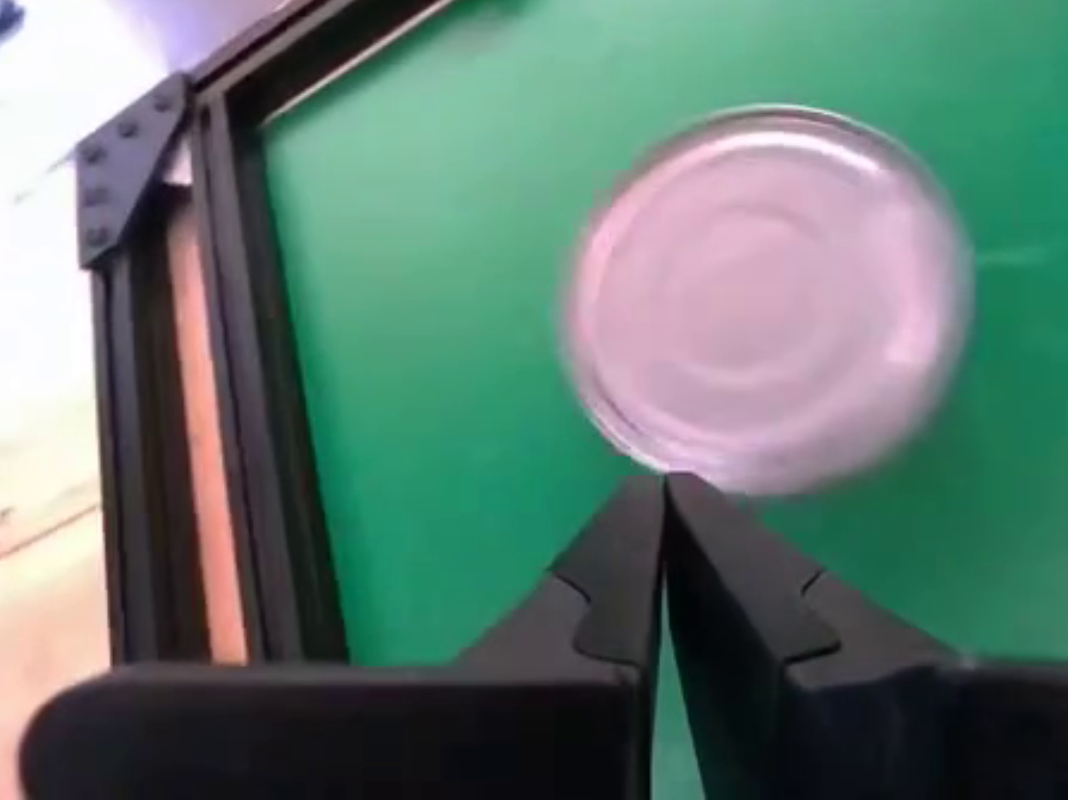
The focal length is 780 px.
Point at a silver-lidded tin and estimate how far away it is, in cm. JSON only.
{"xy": [765, 321], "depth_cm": 16.7}
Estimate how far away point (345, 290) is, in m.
0.269
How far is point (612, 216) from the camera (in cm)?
18.9
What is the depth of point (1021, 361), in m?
0.174
